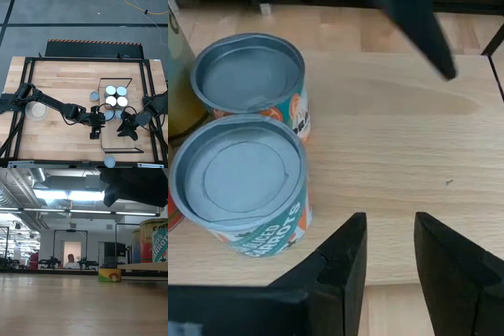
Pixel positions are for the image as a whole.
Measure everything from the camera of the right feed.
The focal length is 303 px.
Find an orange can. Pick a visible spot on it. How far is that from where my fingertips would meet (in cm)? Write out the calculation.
Where the fingertips would meet: pixel (389, 224), depth ≈ 11.0 cm
Orange can: pixel (251, 79), depth ≈ 18.1 cm
Ahead = object depth - fingertip depth = 18.1 - 11.0 = 7.1 cm
Right of the fingertips ≈ -7.6 cm
Down from the fingertips ≈ -7.4 cm
Total distance = √(ahead² + right² + down²) = √(7.1² + (-7.6)² + (-7.4)²) = 12.8 cm
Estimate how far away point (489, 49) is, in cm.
27.8
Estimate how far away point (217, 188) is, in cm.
14.7
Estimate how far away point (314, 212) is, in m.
0.20
